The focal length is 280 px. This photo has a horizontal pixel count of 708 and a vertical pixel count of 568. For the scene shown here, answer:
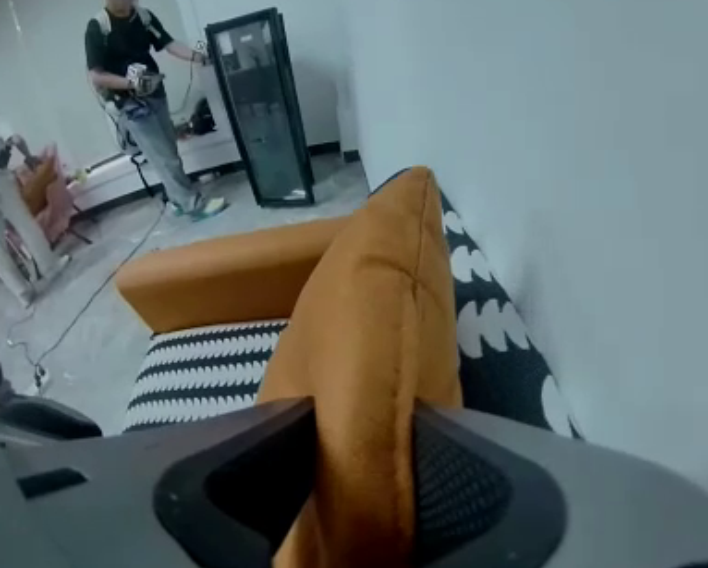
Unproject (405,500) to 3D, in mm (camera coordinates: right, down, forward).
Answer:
(17, 77, 85)

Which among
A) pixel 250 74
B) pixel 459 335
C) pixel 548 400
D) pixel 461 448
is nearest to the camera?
pixel 461 448

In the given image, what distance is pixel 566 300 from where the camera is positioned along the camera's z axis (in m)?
0.150

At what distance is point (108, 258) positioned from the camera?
5.387 feet

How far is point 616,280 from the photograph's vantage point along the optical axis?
10.8 centimetres

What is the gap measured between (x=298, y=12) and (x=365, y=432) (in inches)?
88.81

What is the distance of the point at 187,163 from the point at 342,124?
4.630ft

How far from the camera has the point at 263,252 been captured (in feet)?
1.693

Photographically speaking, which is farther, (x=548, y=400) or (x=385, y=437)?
(x=548, y=400)

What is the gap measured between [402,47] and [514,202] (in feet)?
1.271

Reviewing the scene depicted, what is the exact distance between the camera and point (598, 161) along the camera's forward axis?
0.342ft

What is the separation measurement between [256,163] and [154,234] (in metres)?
0.944

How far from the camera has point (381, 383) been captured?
9.7cm

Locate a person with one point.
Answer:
(139, 54)

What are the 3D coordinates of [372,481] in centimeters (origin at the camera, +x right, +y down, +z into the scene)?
(0.6, 6.9, 8.7)

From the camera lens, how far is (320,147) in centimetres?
207.2

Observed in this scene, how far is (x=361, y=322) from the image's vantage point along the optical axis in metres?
0.104

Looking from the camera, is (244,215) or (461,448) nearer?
(461,448)
